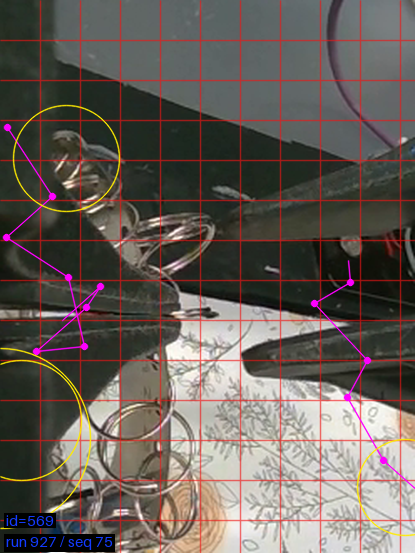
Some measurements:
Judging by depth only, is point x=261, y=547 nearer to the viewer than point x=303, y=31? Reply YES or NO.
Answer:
YES
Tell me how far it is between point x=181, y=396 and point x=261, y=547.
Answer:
About 8.3 cm, straight-line.
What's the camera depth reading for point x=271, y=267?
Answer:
Somewhere near 39.7 cm.
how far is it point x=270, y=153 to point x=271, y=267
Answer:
8.4 cm or so.
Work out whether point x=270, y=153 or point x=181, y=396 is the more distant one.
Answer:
Farther: point x=270, y=153
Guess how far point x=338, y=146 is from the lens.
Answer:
Approximately 48.5 cm.
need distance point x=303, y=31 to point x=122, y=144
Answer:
23.2 cm or so.
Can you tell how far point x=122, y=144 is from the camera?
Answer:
36.8 cm.
